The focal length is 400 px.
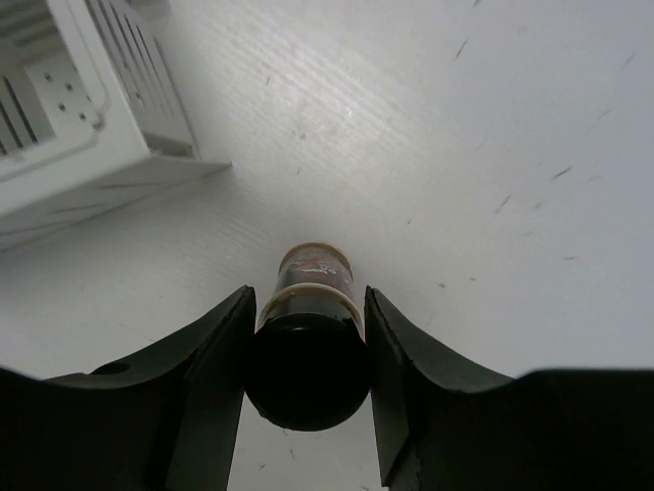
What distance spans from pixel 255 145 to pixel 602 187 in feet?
0.785

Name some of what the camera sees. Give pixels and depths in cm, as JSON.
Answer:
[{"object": "small amber-brown bottle", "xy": [308, 378], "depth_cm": 11.6}]

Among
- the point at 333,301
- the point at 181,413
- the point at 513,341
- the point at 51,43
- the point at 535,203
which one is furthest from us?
the point at 513,341

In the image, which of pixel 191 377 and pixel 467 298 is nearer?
pixel 191 377

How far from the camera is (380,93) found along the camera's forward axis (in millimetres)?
258

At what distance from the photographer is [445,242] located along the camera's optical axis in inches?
10.99

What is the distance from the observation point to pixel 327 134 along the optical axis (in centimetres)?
26.2

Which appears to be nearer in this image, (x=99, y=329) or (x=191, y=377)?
(x=191, y=377)

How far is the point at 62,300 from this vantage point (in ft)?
0.923

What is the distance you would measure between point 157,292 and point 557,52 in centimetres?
31.2

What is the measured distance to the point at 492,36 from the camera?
25.2 centimetres

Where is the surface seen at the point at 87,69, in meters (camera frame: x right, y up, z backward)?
(-0.079, 0.060, -0.131)

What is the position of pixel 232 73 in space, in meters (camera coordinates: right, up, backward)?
(-0.060, 0.113, -0.253)

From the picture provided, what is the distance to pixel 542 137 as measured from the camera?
266mm

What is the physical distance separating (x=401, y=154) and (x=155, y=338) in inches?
8.51

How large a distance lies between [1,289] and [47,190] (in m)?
0.198

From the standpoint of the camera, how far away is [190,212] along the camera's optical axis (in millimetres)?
271

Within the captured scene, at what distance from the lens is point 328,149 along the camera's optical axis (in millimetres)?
264
